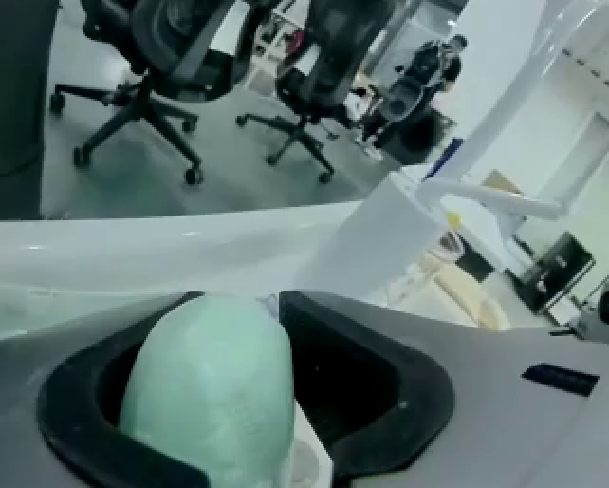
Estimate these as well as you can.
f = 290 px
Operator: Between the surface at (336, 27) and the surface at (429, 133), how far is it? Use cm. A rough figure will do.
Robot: They're about 258 cm apart.
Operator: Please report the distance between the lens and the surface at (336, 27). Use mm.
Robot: I'd say 1129 mm.
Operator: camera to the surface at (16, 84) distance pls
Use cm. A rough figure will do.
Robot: Approximately 20 cm.
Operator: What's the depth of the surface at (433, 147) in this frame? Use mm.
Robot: The camera is 3372 mm from the surface at (433, 147).
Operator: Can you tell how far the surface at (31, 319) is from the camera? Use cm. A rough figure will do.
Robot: Around 9 cm.
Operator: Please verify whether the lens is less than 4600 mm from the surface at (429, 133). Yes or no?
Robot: Yes.
